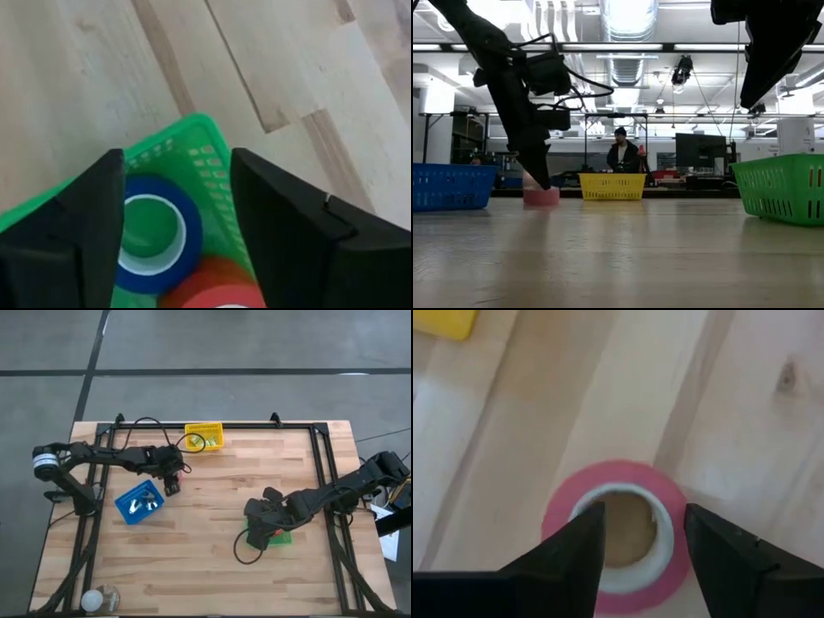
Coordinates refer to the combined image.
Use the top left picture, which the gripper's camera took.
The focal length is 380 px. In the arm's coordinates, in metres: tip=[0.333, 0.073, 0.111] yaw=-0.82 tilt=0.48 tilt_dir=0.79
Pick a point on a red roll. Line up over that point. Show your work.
Red roll: at (213, 291)
Going straight down, the gripper lands at: (172, 159)
Offset right in the picture ≈ 0.018 m
Offset up in the picture ≈ -0.063 m
Picture right, in the arm's axes = (cos(yaw), sin(yaw)) = (cos(-0.82), sin(-0.82)) = (0.682, -0.731)
Picture up, in the arm's axes = (-sin(yaw), cos(yaw)) = (0.731, 0.682)
Move = offset right * picture right + offset up * picture up = 0.018 * (0.682, -0.731) + (-0.063) * (0.731, 0.682) = (-0.034, -0.056) m
New position = tip + move = (0.333, 0.073) + (-0.034, -0.056) = (0.299, 0.017) m
Length of the move = sqrt((-0.034)^2 + (-0.056)^2) = 0.066 m
Lined up to begin with (within 0.02 m)? 0.066 >= 0.02, so no
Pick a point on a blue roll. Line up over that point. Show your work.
Blue roll: at (155, 232)
Going straight down, the gripper lands at: (172, 159)
Offset right in the picture ≈ -0.010 m
Offset up in the picture ≈ -0.043 m
Picture right, in the arm's axes = (cos(yaw), sin(yaw)) = (cos(-0.82), sin(-0.82)) = (0.682, -0.731)
Picture up, in the arm's axes = (-sin(yaw), cos(yaw)) = (0.731, 0.682)
Move = offset right * picture right + offset up * picture up = -0.010 * (0.682, -0.731) + (-0.043) * (0.731, 0.682) = (-0.038, -0.022) m
New position = tip + move = (0.333, 0.073) + (-0.038, -0.022) = (0.295, 0.051) m
Length of the move = sqrt((-0.038)^2 + (-0.022)^2) = 0.044 m
Lined up to begin with (within 0.02 m)? 0.044 >= 0.02, so no
